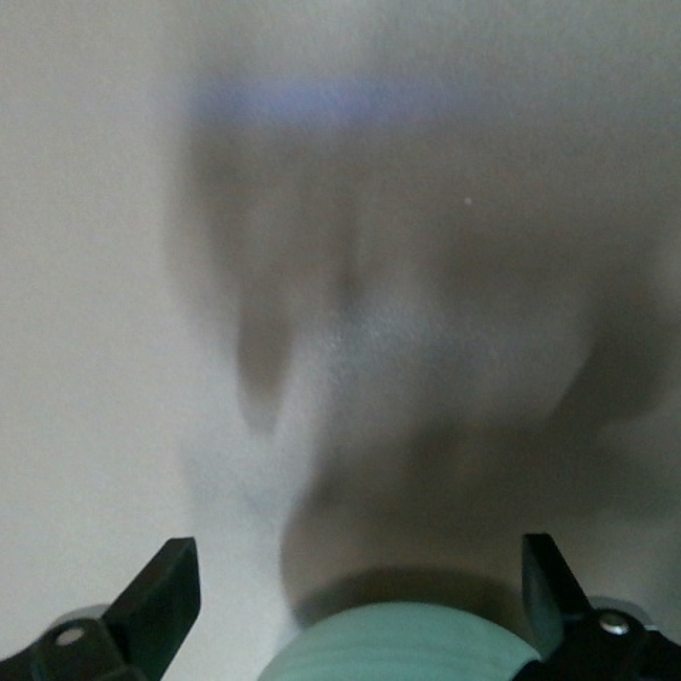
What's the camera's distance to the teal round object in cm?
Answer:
16.7
